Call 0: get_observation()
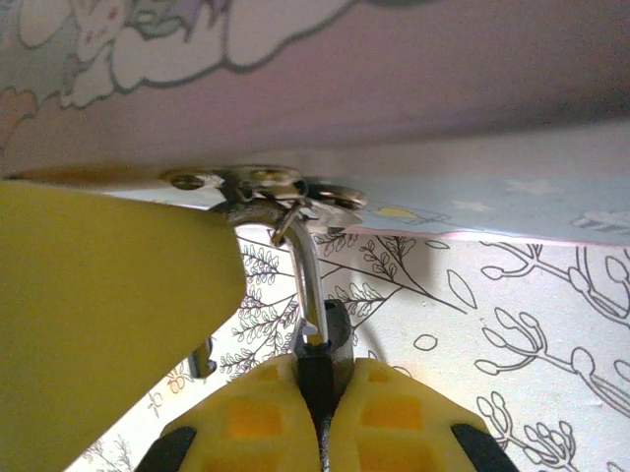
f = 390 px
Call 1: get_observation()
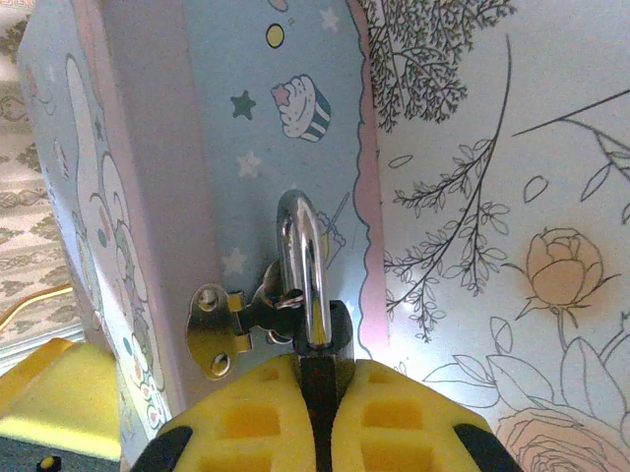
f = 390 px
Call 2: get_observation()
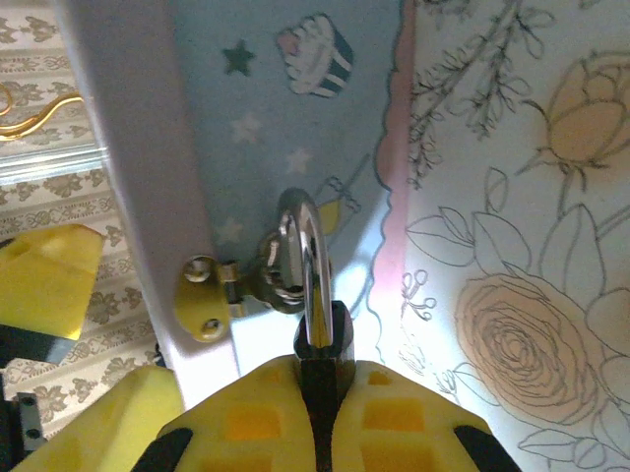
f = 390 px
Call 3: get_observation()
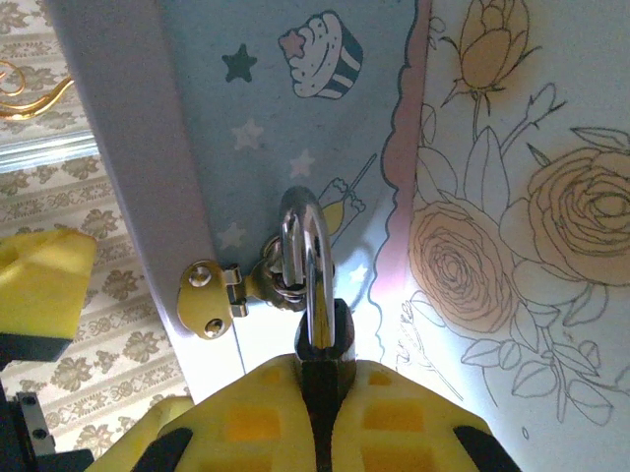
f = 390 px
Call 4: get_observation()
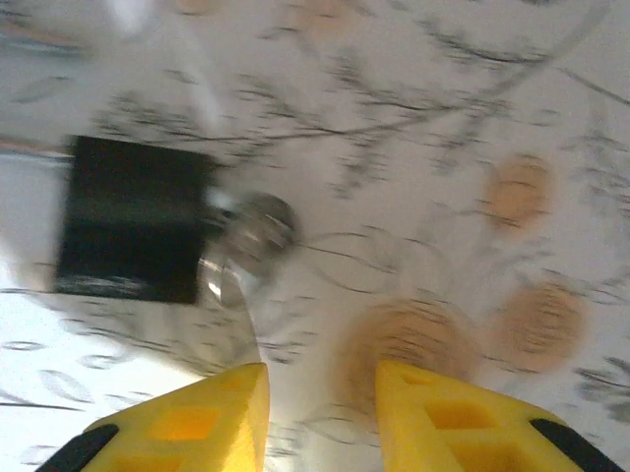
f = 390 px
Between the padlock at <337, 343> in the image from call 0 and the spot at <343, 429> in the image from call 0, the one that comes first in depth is the spot at <343, 429> in the image from call 0.
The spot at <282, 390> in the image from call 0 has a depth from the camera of 3.0 inches.
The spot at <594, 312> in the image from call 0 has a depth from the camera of 3.3 inches.
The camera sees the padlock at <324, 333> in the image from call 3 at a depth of 3.2 inches.
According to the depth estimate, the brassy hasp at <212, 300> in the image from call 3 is 3.9 inches from the camera.
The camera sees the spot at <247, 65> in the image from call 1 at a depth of 3.7 inches.
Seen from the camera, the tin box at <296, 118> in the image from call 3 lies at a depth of 3.5 inches.
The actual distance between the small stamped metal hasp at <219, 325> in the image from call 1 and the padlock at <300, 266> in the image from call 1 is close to 1.1 inches.
